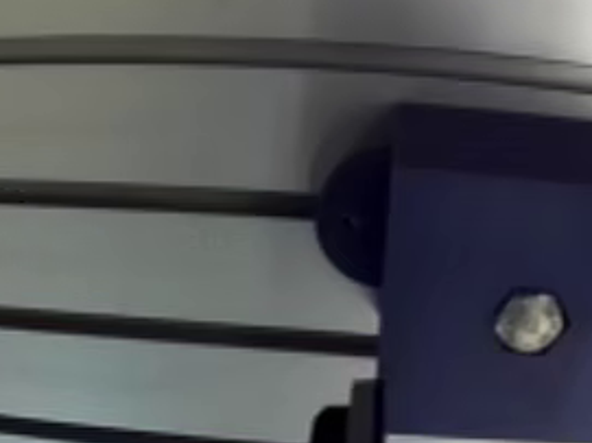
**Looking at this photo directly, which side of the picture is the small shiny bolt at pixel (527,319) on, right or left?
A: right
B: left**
A

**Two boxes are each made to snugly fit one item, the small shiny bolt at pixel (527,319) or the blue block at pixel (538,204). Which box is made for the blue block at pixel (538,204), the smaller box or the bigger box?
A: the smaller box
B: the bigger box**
B

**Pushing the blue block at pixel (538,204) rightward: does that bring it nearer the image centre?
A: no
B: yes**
A

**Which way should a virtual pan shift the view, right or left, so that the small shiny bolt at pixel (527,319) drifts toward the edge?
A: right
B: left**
B

